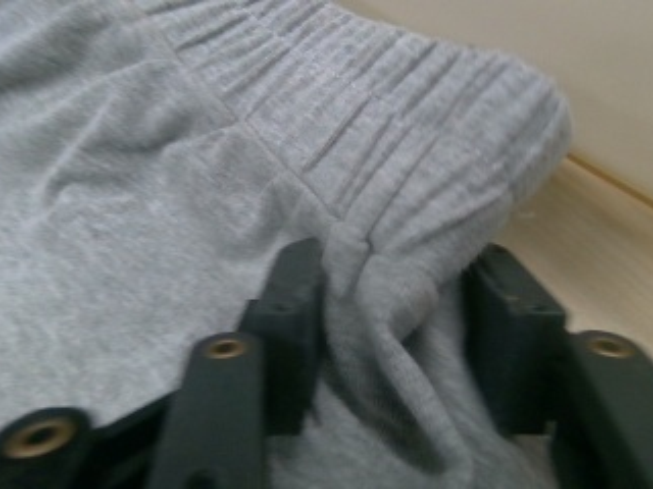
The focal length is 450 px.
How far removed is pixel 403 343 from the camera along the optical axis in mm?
87

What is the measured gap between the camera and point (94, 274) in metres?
0.13

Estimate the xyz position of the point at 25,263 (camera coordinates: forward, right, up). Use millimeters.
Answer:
(139, -91, -6)

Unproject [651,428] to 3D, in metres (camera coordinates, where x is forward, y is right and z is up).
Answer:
(0.050, 0.038, -0.022)

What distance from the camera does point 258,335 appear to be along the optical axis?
72 millimetres

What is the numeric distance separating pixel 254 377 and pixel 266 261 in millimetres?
48

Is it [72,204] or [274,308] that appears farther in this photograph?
[72,204]

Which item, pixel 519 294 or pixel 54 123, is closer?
pixel 519 294

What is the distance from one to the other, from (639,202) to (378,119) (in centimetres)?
7.7

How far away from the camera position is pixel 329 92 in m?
0.12

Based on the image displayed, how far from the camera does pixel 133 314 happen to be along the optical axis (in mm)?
114

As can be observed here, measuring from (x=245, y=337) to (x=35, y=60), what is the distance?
0.592 ft

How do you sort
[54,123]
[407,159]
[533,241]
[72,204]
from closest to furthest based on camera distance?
[407,159] < [533,241] < [72,204] < [54,123]

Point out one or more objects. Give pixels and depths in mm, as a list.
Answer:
- stretchy waistband [396,113]: 99 mm

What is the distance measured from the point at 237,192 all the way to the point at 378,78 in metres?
0.05

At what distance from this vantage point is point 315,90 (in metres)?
0.12

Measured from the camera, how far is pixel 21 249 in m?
0.14

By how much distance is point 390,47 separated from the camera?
11.3 cm
